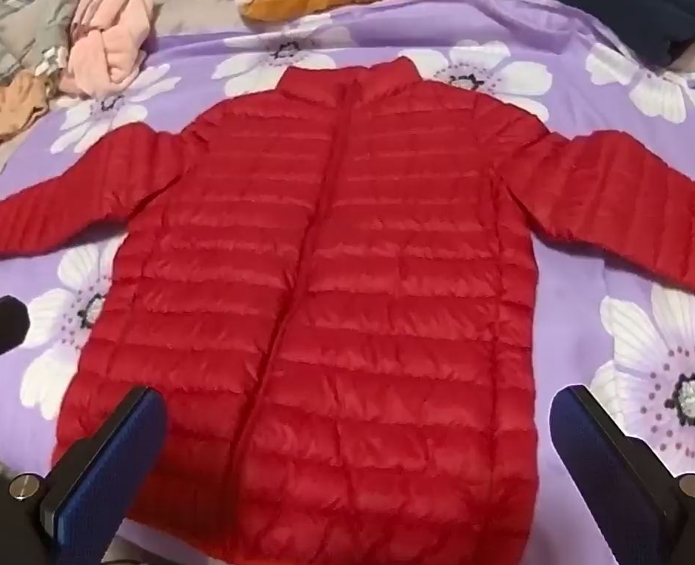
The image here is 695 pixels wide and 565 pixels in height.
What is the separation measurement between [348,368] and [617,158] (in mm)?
322

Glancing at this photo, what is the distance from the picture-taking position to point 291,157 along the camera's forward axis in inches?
18.97

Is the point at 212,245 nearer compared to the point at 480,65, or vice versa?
the point at 212,245

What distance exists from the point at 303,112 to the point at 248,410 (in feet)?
1.20

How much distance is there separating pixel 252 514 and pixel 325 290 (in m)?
0.19

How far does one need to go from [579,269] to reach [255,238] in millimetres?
293

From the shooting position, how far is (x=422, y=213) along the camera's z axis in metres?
0.40

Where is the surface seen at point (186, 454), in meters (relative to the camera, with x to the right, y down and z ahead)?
(-0.115, 0.123, 0.296)

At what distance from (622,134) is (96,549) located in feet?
1.66

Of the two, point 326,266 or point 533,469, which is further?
point 326,266

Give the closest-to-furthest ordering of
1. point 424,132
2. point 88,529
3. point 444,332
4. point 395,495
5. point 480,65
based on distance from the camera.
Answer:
1. point 88,529
2. point 395,495
3. point 444,332
4. point 424,132
5. point 480,65

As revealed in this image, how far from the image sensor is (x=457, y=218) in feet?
1.28

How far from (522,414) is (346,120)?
37.5cm

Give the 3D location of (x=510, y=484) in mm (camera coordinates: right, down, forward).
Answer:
(106, 135, 268)

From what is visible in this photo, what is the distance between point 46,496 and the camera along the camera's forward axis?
2.66 inches

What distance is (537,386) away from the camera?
0.32m

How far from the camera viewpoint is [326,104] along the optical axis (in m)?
0.53

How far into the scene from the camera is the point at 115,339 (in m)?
0.39

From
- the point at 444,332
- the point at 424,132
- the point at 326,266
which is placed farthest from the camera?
the point at 424,132

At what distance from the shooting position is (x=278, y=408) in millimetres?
308

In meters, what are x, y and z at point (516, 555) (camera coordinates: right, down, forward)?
(0.104, 0.173, 0.236)

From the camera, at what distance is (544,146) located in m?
0.42
